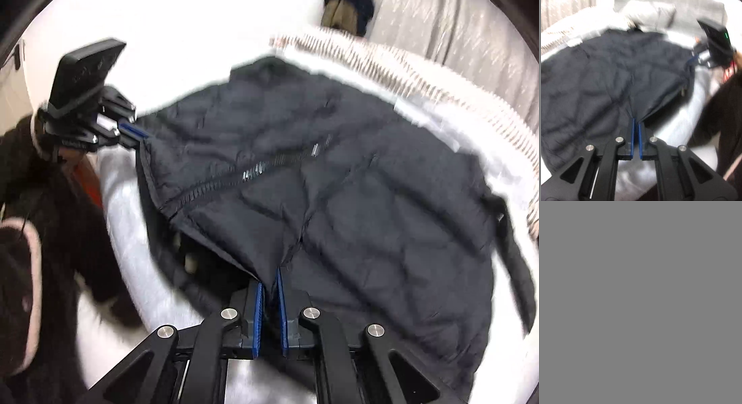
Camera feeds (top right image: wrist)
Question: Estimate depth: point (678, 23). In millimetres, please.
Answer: The depth is 768 mm.

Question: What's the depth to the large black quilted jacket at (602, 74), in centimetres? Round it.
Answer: The depth is 16 cm.

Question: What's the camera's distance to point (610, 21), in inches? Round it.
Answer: I'd estimate 26 in.

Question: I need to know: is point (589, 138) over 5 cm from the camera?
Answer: yes

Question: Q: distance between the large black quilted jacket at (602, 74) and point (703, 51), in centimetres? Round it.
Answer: It comes to 26 cm.

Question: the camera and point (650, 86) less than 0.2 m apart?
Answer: yes

